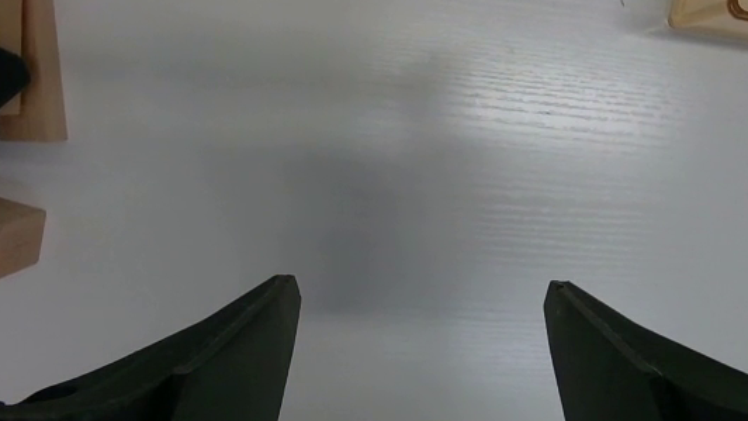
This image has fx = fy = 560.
Sorting the grained block located at x=6, y=227 and the darker bar-shaped wood block located at x=41, y=121 by pixel row counted from the top, largest first, which ends up first in the list: the darker bar-shaped wood block located at x=41, y=121 or the grained block located at x=6, y=227? the grained block
Which half of a non-mirrored copy of this photo contains the grained block located at x=6, y=227, left or right? left
Nudging the darker bar-shaped wood block located at x=41, y=121 so it sits further from the image's vertical centre line means moving it which way, right or left? left
